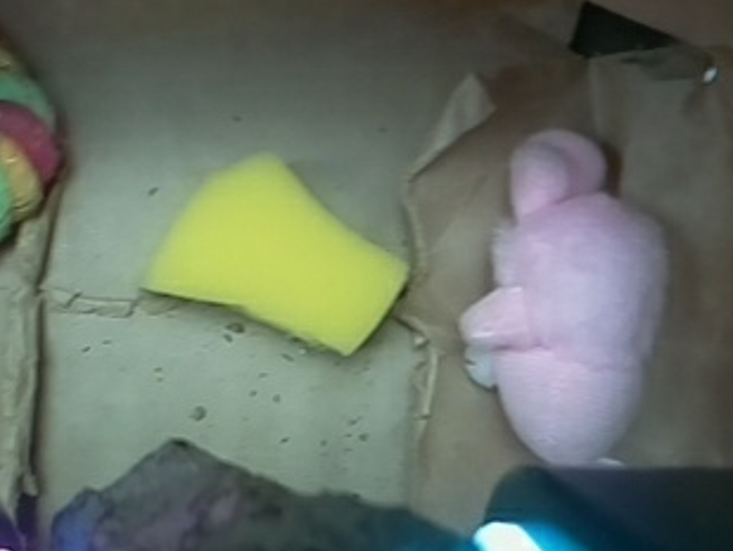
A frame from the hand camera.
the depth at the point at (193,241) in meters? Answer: 0.194 metres
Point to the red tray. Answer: not found
